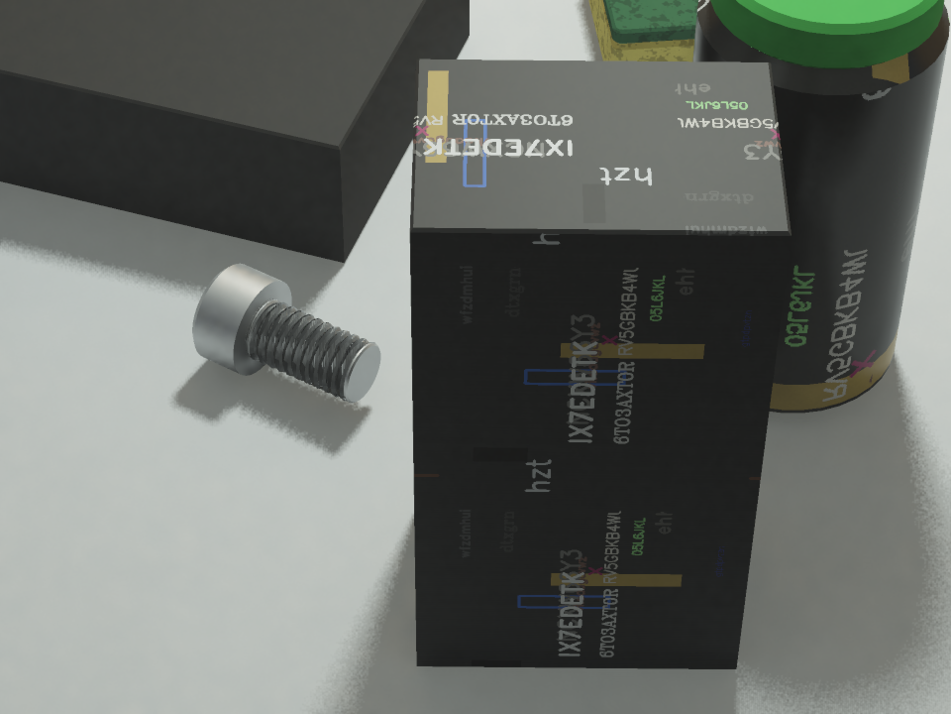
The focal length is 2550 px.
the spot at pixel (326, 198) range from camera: 31 inches
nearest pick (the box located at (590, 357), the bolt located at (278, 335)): the box
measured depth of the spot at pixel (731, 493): 26 inches
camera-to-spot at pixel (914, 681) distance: 28 inches
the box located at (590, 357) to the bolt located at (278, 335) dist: 7 inches
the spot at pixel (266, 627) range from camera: 28 inches
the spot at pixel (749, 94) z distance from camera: 24 inches
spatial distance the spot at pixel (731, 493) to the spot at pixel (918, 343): 6 inches
